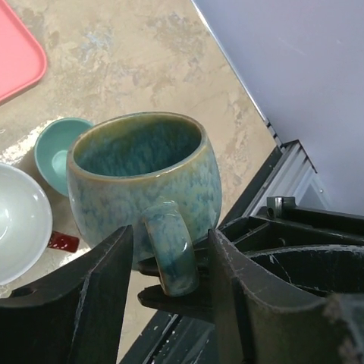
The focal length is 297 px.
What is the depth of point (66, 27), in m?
0.395
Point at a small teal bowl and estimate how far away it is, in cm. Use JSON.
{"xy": [57, 157], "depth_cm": 36.4}
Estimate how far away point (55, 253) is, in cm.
35.5
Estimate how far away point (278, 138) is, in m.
0.678
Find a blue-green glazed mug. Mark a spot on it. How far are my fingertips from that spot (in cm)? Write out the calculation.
Where the fingertips would meet: at (169, 233), depth ≈ 14.8 cm
Blue-green glazed mug: at (144, 178), depth ≈ 15.6 cm
Forward = object depth - fingertip depth = 15.6 - 14.8 = 0.8 cm
Right of the fingertips ≈ -1.4 cm
Down from the fingertips ≈ -2.7 cm
Straight-line distance = √(forward² + right² + down²) = √(0.8² + (-1.4)² + (-2.7)²) = 3.1 cm
